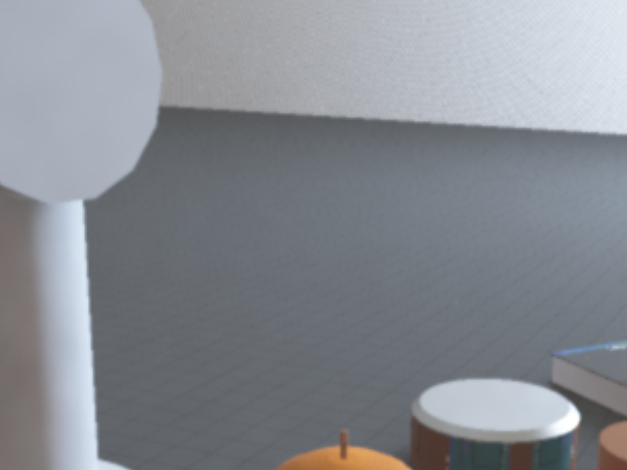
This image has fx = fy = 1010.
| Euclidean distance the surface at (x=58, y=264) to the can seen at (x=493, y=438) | 8.6 inches |
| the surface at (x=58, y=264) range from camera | 14.1 inches |
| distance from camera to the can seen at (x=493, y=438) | 18.2 inches |
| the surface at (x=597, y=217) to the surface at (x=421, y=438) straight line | 35.0 inches |
